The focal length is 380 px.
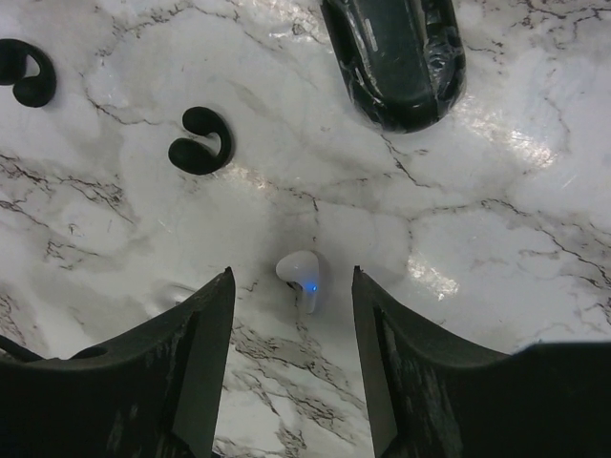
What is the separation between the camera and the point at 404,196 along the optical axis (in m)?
0.15

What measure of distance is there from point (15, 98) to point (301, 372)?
0.18 meters

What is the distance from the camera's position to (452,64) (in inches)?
4.61

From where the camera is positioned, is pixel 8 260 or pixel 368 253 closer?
pixel 368 253

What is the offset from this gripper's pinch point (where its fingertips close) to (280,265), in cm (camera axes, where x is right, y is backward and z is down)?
(-0.7, -2.3, -0.4)

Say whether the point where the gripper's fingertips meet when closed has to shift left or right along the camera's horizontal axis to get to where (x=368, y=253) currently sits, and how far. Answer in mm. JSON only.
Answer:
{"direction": "right", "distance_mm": 32}

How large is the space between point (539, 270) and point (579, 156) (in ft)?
0.16

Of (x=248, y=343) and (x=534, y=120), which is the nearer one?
(x=534, y=120)

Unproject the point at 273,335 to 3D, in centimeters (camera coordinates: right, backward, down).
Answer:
(-1.7, -18.4, 5.1)

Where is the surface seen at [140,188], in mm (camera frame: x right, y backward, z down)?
(-76, -169, -19)

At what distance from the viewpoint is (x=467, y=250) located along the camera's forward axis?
158 millimetres

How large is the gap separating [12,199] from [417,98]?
0.19 metres

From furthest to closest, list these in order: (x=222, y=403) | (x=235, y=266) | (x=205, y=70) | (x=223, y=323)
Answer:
(x=222, y=403)
(x=235, y=266)
(x=205, y=70)
(x=223, y=323)

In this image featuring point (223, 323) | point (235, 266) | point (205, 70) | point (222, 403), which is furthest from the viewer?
point (222, 403)

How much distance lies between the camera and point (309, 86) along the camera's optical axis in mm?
146

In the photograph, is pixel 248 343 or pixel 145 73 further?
pixel 248 343

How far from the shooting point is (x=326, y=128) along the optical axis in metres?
0.15

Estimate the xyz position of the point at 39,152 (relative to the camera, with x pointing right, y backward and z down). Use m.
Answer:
(-0.123, -0.170, -0.036)

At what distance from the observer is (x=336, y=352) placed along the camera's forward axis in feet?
0.60

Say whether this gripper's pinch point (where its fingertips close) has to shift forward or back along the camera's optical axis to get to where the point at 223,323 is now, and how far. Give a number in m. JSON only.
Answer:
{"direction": "back", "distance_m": 0.021}

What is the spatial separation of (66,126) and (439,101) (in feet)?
0.51

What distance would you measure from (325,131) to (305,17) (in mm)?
42

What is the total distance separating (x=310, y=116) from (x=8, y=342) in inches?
8.32

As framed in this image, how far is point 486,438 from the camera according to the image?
45 mm

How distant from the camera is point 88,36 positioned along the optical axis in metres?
0.15

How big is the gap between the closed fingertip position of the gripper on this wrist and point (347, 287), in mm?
33

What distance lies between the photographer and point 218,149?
157 mm
